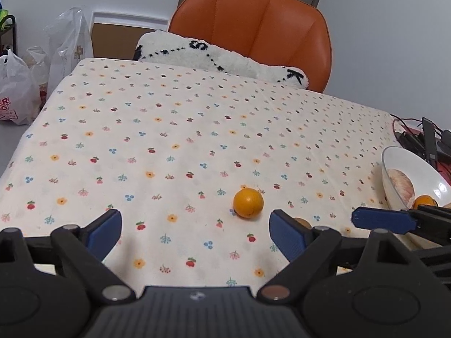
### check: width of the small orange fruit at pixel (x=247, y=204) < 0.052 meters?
Yes.

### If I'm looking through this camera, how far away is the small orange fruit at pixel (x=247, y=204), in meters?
0.214

